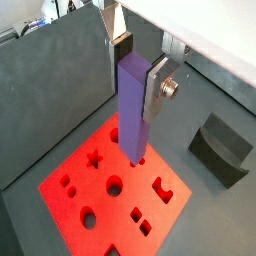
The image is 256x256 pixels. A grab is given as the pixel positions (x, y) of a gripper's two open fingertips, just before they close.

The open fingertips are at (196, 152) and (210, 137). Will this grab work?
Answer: Yes

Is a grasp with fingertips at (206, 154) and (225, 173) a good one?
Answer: No

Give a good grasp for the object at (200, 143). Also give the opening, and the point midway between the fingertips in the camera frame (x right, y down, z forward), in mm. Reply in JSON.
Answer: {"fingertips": [[185, 137], [212, 143]], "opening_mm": 69, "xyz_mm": [192, 21, 402]}

